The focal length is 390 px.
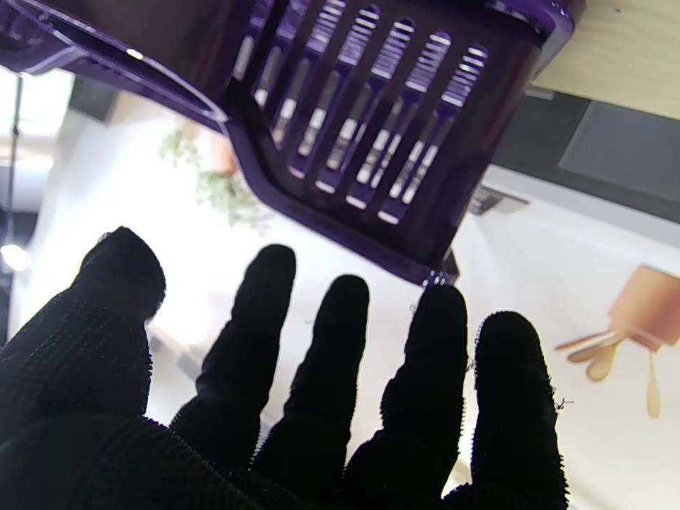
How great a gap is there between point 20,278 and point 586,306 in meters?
1.417

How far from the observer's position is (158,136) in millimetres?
851

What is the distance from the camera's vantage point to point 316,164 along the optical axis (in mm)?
227

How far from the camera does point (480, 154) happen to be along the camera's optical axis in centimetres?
22.3

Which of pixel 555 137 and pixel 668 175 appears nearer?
pixel 668 175

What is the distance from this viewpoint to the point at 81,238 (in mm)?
962

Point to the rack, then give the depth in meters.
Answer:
(354, 114), 0.222 meters

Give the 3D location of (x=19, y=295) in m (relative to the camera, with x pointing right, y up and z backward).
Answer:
(-1.006, -0.125, -1.086)

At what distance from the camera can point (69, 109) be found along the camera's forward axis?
3.302ft

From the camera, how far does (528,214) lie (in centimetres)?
60.0

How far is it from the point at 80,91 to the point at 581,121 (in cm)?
115.1

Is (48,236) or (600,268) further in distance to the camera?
(48,236)

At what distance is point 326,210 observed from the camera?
227mm

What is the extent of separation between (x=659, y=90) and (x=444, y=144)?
30.4cm

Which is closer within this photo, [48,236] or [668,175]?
[668,175]

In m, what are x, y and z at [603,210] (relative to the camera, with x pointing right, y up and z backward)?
(0.334, 0.056, -0.548)

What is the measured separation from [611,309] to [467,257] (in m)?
0.189

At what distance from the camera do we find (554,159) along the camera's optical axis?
1.897 ft
